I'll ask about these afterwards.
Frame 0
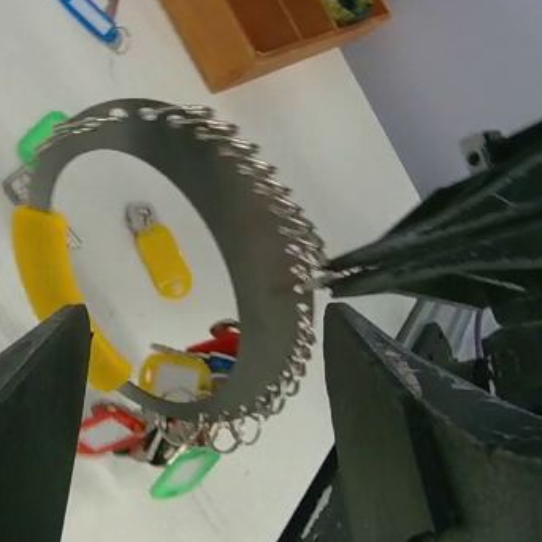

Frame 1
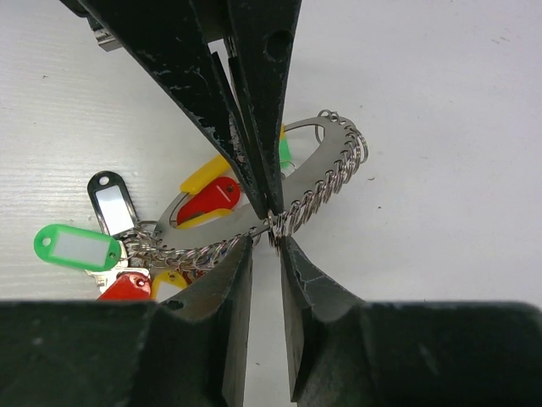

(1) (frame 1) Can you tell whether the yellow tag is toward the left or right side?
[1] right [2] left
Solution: 2
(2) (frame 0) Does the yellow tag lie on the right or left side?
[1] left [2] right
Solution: 1
